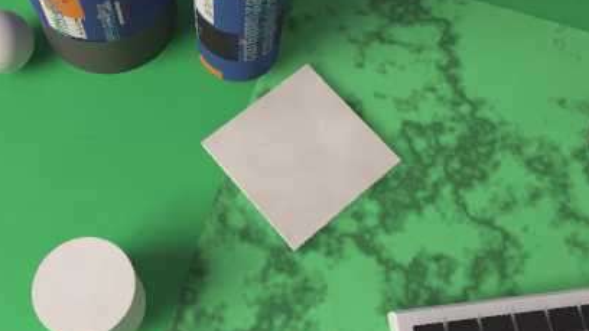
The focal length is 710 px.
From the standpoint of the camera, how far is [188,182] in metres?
0.427

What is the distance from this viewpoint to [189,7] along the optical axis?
47.1cm

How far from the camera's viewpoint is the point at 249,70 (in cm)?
43.4

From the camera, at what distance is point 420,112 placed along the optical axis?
0.455 m

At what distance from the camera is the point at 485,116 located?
1.501 ft

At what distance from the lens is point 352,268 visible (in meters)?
0.415

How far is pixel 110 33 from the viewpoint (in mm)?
405
